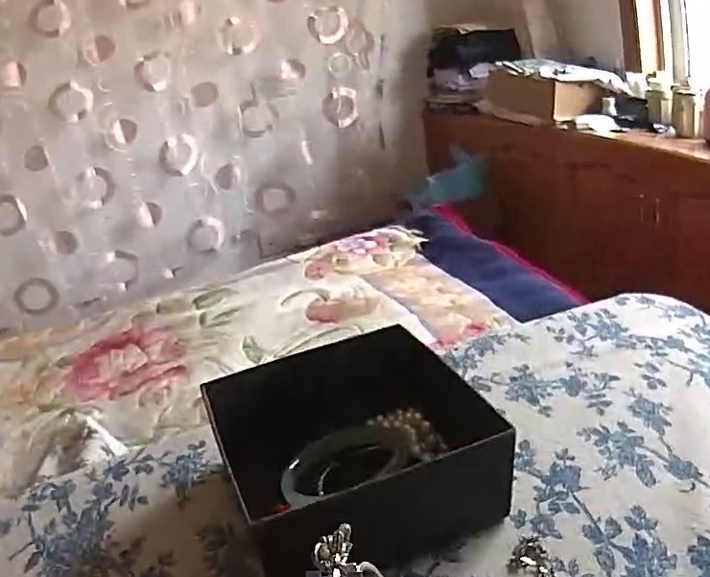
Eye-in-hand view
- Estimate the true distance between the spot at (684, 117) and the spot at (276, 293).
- 130.1 cm or so.
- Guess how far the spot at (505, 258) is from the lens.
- Roughly 133.5 cm from the viewpoint.
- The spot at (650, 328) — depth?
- 44.0 cm from the camera.
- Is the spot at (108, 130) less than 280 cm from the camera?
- Yes.
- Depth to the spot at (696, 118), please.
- About 150.2 cm from the camera.
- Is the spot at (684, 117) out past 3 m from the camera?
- No.
